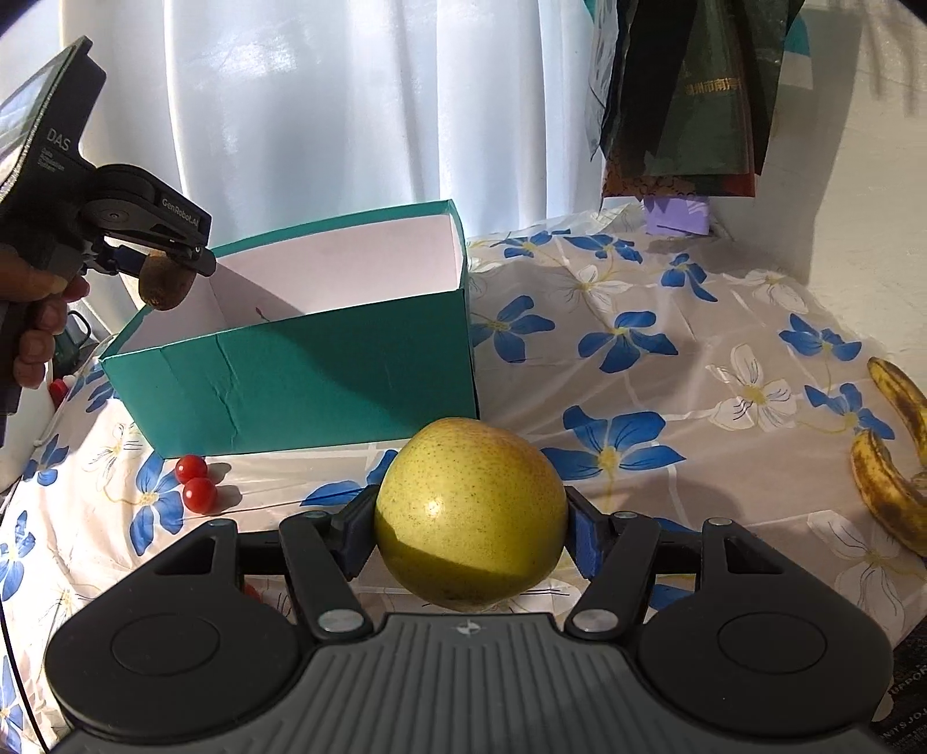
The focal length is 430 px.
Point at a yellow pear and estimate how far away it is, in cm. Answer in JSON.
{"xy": [470, 511], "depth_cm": 9.9}
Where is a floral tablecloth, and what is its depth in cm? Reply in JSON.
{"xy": [638, 348], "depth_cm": 36.1}
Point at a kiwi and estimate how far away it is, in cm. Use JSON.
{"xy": [165, 282], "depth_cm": 22.7}
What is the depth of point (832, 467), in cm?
23.3
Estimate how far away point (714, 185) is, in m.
0.33
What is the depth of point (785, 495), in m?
0.23
